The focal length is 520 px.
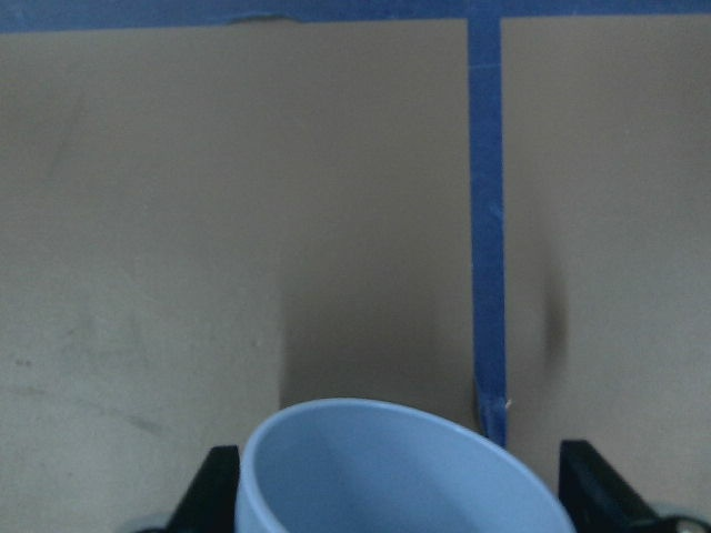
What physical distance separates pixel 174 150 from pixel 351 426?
9.7cm

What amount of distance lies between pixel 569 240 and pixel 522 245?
0.047ft

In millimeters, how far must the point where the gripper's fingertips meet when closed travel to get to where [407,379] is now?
23

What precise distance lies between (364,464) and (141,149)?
0.373 feet

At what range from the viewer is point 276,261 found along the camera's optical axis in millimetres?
157

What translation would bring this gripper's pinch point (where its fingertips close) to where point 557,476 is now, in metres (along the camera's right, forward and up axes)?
(0.052, 0.005, -0.009)

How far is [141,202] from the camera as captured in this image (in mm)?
155

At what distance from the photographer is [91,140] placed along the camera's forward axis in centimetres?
15.3

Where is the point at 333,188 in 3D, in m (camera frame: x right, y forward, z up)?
(-0.007, 0.155, 0.024)

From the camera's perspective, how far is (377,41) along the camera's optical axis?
0.151m

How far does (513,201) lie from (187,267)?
101mm

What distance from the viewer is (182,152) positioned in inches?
6.05

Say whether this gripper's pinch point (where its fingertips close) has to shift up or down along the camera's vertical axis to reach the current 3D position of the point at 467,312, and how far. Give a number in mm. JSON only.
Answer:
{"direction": "up", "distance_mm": 44}

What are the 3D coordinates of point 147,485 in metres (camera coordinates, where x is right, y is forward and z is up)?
(-0.066, 0.163, -0.069)

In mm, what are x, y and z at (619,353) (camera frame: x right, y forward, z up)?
(82, 162, -27)

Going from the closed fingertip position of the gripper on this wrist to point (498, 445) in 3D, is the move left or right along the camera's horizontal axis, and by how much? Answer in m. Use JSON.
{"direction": "right", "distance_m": 0.032}

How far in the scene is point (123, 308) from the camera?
0.158 meters

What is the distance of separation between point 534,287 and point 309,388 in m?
0.077

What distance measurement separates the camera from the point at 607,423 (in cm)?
16.4

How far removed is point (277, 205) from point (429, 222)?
0.046 metres

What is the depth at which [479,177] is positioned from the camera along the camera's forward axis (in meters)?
0.156

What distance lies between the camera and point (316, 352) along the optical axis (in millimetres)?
160
